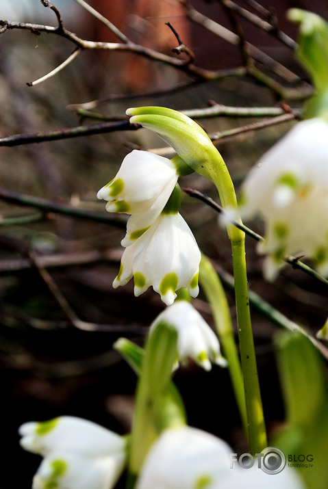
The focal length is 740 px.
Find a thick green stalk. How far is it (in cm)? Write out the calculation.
Location: (222, 180)
Opposite edges: (179, 112), (263, 446)
Apparent size = sqrt((263 - 179)**2 + (446 - 112)**2) = 344 px
Actual size ~ 8.1 cm
Depth = focal length * actual size / apparent size = 740 * 8.1 / 344 = 17.4 cm
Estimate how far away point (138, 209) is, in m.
0.171
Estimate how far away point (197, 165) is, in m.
0.173
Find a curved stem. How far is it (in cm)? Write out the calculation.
Location: (242, 316)
Opposite edges: (218, 152), (259, 451)
Apparent size = sqrt((259 - 218)**2 + (451 - 152)**2) = 302 px
Actual size ~ 7.2 cm
Depth = focal length * actual size / apparent size = 740 * 7.2 / 302 = 17.6 cm
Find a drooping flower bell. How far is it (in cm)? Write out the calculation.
Location: (162, 259)
Opposite edges: (134, 293), (189, 228)
Apparent size = sqrt((189 - 134)**2 + (293 - 228)**2) = 85 px
Actual size ~ 2.0 cm
Depth = focal length * actual size / apparent size = 740 * 2.0 / 85 = 17.4 cm
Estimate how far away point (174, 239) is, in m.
0.176
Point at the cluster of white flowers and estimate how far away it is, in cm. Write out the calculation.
Location: (152, 228)
Opposite edges: (133, 151), (171, 303)
Apparent size = sqrt((171 - 133)**2 + (303 - 151)**2) = 157 px
Actual size ~ 3.7 cm
Depth = focal length * actual size / apparent size = 740 * 3.7 / 157 = 17.4 cm
